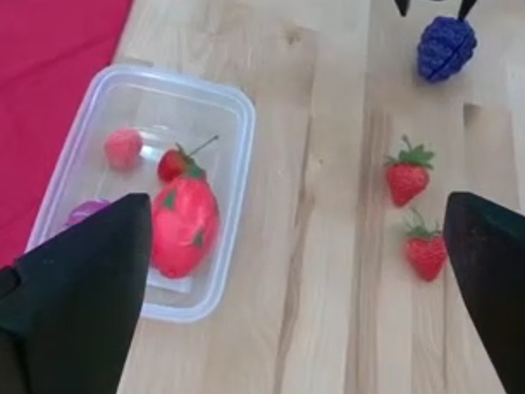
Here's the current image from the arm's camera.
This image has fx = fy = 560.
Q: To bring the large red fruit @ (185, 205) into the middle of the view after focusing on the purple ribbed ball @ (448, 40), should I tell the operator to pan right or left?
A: left
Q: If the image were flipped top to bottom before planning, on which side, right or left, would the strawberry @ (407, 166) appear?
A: right
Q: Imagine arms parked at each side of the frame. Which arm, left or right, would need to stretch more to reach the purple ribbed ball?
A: left
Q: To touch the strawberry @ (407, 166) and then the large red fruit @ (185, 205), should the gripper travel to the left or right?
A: left
